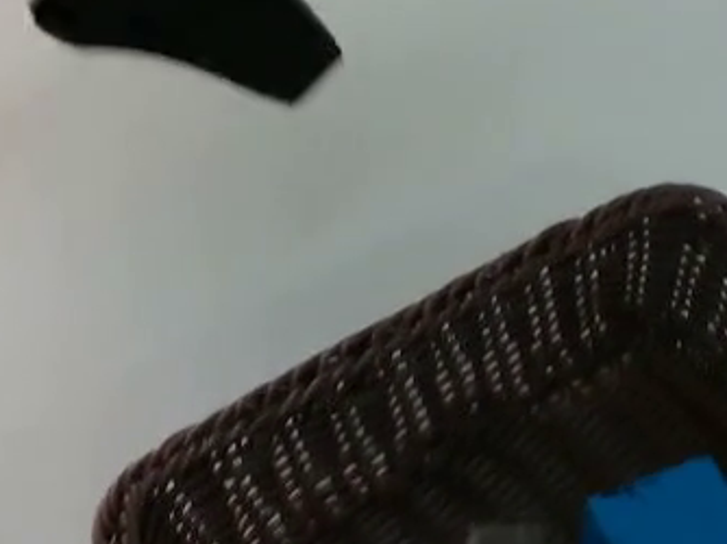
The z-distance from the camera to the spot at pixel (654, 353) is 572 mm.
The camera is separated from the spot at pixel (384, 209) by 652 mm.
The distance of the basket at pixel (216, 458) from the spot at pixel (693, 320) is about 218 mm.
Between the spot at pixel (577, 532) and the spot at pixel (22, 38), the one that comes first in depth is the spot at pixel (577, 532).
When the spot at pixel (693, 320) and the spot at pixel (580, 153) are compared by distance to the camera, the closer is the spot at pixel (693, 320).
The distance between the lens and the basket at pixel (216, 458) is 486 mm.
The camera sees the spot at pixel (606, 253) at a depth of 551 mm.
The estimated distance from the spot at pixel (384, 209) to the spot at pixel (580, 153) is 108 mm.
